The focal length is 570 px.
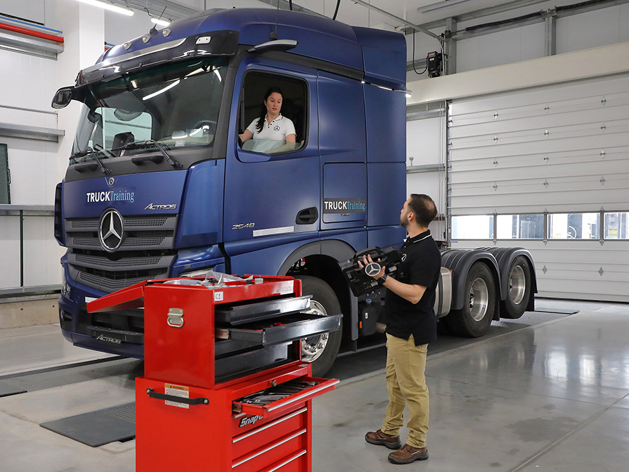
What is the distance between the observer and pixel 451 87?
14.1 m

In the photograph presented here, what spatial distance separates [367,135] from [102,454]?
3.65 m

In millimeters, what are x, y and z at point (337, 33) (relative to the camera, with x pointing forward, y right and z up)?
(5425, 218, 1930)

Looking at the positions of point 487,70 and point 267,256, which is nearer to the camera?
point 267,256

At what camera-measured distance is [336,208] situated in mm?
5280

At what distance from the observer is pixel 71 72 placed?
917cm

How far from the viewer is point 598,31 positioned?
41.6 feet

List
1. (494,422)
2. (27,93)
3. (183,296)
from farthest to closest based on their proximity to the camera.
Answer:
(27,93), (494,422), (183,296)

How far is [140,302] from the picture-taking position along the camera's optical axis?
9.29ft

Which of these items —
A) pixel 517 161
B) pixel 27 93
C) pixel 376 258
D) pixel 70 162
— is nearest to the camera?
pixel 376 258

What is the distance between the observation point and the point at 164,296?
2427mm

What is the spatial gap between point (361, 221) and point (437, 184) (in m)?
9.74

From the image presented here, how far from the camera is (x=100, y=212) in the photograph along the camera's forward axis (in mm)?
4739

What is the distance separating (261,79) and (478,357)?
393 centimetres

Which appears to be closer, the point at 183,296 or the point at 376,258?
the point at 183,296

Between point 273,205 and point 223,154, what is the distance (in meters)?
0.63

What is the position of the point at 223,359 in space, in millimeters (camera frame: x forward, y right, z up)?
(2437, -391, -529)

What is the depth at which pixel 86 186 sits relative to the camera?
16.1 ft

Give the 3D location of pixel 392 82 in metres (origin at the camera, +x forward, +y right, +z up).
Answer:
(5.96, 0.82, 1.61)

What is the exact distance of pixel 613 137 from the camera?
11.6 meters

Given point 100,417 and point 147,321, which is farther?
point 100,417

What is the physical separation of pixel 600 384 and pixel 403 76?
3621mm

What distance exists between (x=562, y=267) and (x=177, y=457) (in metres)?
11.5
